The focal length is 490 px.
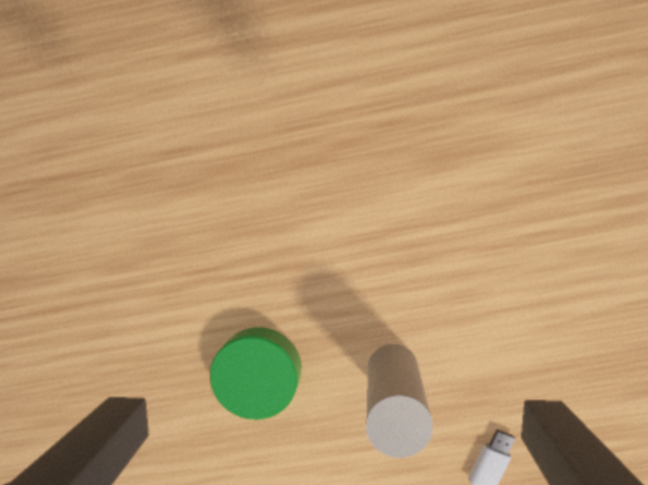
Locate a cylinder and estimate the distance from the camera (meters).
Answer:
(397, 403), 0.231 meters

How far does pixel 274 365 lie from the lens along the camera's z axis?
0.293m

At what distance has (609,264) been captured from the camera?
0.286m

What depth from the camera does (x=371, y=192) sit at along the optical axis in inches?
11.63

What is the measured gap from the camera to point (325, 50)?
0.946ft

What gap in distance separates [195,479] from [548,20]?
0.358 meters

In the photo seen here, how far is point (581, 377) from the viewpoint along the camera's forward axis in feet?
0.972

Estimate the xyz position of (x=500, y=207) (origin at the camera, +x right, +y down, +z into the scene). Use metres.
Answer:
(0.105, -0.021, 0.289)

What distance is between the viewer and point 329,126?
29.3 centimetres

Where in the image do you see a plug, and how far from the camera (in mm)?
(491,461), 298 mm

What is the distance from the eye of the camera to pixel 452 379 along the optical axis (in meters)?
0.305

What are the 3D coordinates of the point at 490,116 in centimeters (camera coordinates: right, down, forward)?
(9.6, -7.2, 28.3)

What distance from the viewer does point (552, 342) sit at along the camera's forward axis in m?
0.295
